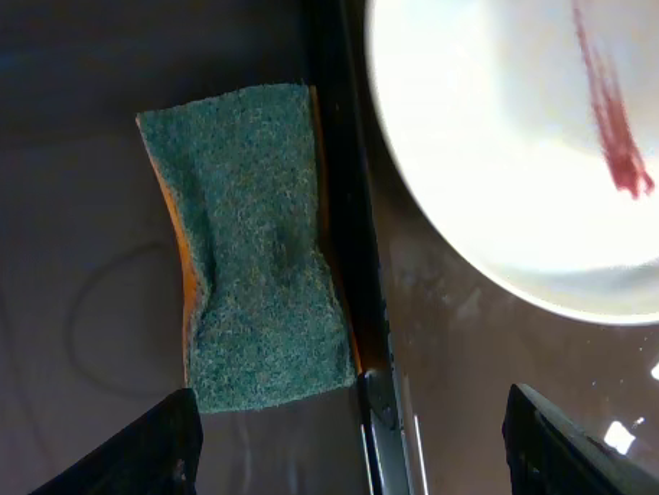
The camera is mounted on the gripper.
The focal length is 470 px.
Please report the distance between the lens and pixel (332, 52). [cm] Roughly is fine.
17 centimetres
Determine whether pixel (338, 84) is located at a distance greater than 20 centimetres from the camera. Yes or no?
no
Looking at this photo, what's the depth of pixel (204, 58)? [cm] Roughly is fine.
16 centimetres
